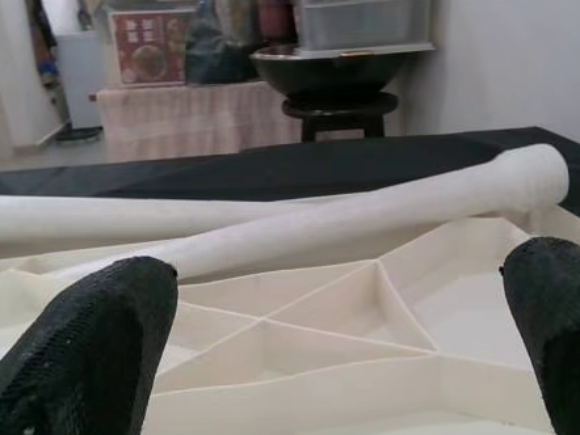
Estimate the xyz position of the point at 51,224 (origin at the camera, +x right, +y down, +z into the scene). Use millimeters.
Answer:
(-178, 5, 400)

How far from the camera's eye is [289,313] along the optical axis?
314 mm

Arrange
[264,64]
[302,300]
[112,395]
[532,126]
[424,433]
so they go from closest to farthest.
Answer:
1. [112,395]
2. [424,433]
3. [302,300]
4. [532,126]
5. [264,64]

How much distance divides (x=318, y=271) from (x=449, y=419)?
12.7cm

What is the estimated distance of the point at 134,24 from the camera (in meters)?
1.33

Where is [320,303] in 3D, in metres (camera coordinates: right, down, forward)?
(0.019, 0.052, 0.325)

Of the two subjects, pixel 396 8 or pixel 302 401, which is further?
pixel 396 8

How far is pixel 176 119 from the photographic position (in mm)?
1389

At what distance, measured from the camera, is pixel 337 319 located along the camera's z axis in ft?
1.07

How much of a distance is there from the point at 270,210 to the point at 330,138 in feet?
2.71

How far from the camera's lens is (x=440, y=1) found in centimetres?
106.8

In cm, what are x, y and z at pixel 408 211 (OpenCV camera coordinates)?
(8.5, -0.4, 38.1)

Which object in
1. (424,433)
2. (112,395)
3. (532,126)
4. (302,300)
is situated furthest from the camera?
(532,126)

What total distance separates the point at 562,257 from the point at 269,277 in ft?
0.86

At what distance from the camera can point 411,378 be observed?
0.852 ft

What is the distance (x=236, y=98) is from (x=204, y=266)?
1079 mm

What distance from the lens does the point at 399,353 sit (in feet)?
0.89

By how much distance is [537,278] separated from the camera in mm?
88

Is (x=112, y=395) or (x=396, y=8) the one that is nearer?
(x=112, y=395)

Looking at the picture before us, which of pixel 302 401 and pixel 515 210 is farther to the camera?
pixel 515 210

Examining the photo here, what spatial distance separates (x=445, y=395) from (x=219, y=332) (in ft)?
0.41

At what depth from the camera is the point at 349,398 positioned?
0.25 meters
